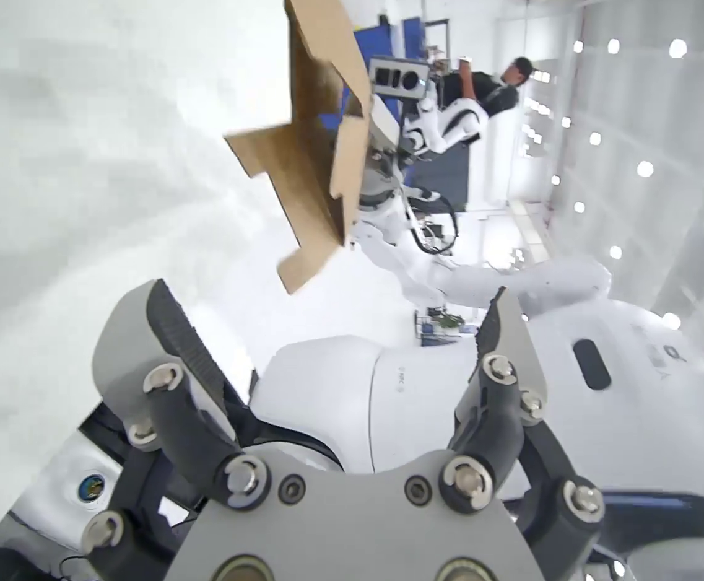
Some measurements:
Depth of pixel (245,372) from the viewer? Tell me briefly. It's about 0.96 metres away.
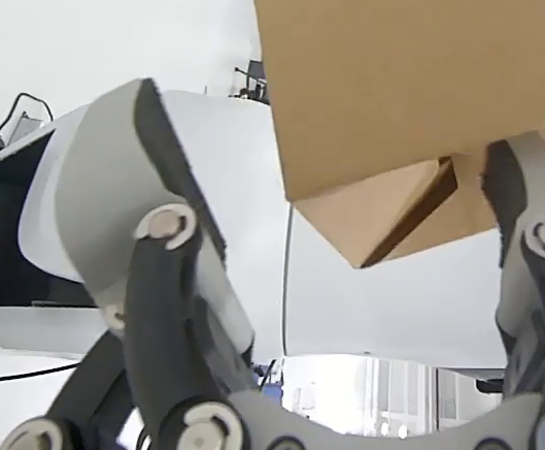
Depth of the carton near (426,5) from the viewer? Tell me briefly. It's about 0.10 metres away.
